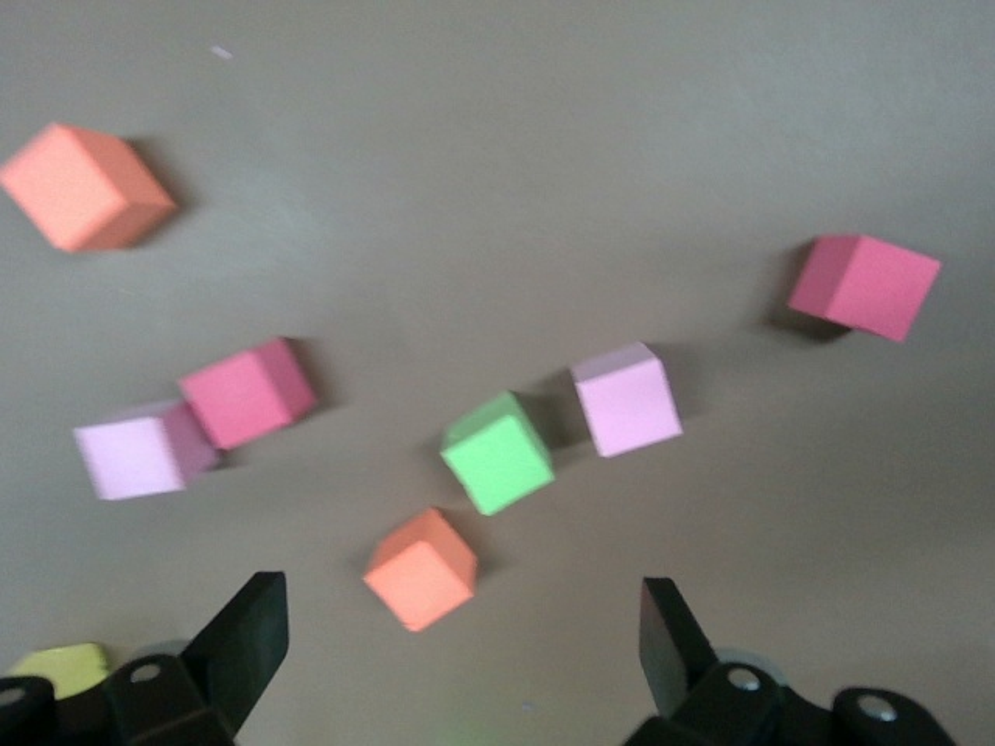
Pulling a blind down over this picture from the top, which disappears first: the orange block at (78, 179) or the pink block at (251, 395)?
the orange block
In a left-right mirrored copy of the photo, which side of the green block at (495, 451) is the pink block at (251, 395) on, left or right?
right
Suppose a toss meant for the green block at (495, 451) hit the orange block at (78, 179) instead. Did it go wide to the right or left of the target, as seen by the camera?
left
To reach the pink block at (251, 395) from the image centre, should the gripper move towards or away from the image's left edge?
towards
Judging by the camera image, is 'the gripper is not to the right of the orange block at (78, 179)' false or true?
false
